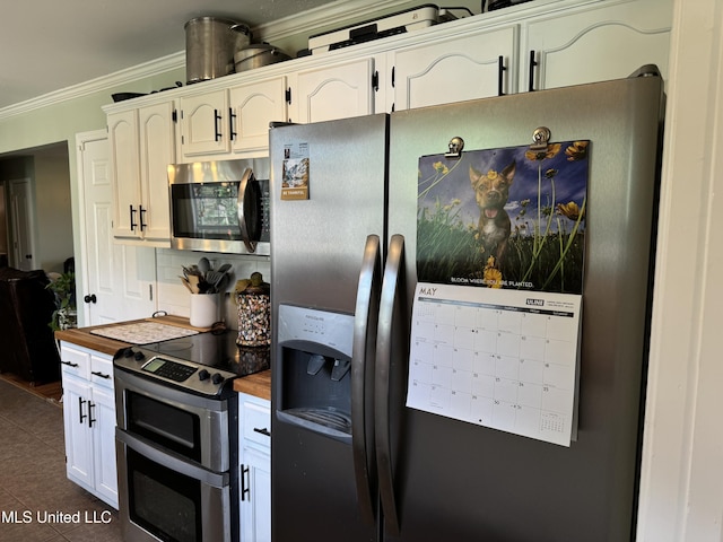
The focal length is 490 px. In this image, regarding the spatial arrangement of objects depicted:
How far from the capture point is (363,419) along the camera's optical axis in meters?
1.21

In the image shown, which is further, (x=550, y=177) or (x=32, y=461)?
(x=32, y=461)

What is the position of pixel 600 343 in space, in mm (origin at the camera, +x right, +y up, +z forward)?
(456, -139, 938)

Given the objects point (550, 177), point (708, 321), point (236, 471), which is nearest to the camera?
point (708, 321)

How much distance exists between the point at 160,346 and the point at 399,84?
1583 mm

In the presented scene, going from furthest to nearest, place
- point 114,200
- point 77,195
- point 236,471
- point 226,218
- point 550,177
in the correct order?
1. point 77,195
2. point 114,200
3. point 226,218
4. point 236,471
5. point 550,177

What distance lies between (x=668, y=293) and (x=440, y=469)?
666 millimetres

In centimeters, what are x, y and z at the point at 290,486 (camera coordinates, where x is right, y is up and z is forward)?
(-21, -64, 146)

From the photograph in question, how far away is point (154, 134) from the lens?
2604 mm

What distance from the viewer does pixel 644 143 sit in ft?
2.88

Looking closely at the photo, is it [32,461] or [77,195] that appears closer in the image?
[32,461]

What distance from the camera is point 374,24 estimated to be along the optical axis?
181 centimetres

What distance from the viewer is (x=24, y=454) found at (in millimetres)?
3297

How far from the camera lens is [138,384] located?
6.86 ft

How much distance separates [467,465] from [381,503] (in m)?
0.28

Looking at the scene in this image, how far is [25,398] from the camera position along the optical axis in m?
4.31

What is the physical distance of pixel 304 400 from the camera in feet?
4.85

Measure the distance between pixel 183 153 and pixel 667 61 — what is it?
2.08 m

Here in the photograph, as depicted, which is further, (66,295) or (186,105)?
(66,295)

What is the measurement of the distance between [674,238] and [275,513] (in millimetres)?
1343

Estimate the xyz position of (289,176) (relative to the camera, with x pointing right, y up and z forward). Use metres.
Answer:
(-0.20, 0.27, 1.40)

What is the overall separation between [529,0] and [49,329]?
4.74 metres

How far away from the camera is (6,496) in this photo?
2805 mm
